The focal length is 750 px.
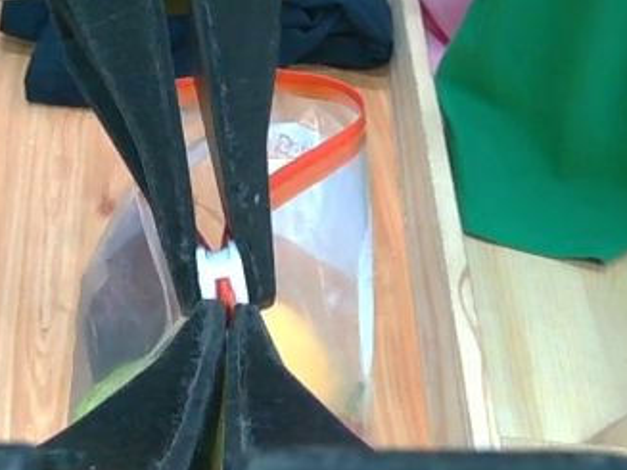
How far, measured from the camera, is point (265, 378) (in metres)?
0.102

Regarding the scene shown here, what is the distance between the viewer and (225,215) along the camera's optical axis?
154 millimetres

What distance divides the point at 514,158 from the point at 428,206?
10.7 centimetres

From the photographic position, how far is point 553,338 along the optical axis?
1.750 ft

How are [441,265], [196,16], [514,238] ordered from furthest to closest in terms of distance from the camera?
[514,238] → [441,265] → [196,16]

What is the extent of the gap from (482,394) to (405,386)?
0.206 feet

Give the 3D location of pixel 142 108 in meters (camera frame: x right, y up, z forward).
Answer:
(-0.032, 0.024, 0.137)

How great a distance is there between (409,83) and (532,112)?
9.6 centimetres

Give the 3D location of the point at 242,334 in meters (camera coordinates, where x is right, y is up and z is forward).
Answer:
(-0.012, -0.016, 0.123)

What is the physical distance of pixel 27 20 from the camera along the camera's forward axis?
0.545m

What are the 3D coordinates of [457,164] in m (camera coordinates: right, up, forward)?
(0.109, 0.054, 0.577)

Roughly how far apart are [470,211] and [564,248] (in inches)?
3.07

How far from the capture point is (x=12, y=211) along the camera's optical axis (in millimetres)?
474

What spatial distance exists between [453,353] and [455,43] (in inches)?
9.18

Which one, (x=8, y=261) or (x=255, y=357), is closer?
(x=255, y=357)

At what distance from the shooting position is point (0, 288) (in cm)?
44.1

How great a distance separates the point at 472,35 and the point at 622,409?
275mm

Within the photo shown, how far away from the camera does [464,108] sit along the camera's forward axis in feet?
1.904

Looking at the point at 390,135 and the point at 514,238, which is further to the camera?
the point at 390,135

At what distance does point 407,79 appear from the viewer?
0.602m

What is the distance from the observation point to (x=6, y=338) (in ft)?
1.393

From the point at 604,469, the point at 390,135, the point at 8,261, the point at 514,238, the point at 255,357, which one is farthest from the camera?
the point at 390,135

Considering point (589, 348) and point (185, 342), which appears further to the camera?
point (589, 348)
